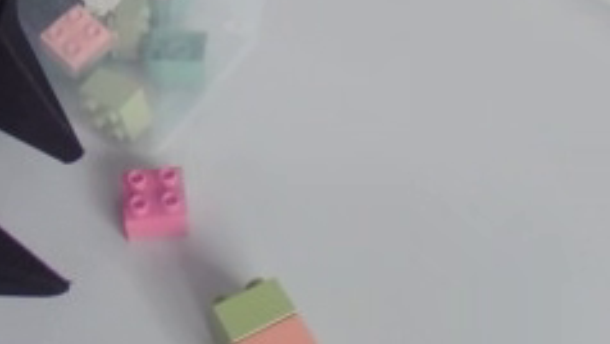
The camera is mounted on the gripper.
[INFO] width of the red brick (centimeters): 3.2
